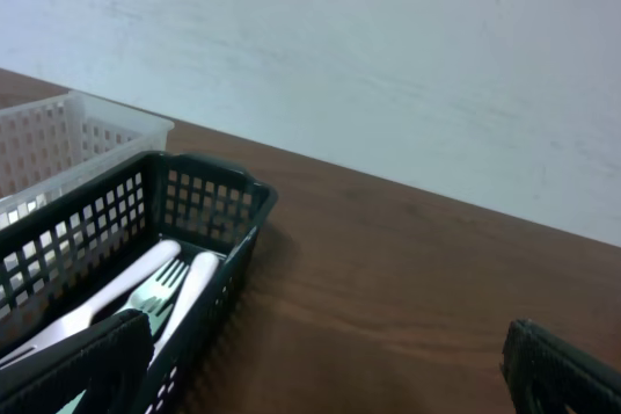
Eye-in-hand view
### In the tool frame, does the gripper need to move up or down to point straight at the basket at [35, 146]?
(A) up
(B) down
B

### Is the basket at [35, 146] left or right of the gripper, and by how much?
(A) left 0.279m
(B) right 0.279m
A

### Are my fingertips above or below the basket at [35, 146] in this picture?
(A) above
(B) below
B

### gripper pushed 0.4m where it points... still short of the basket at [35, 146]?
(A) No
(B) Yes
A

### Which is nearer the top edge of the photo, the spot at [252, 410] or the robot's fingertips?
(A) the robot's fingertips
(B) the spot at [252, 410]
A

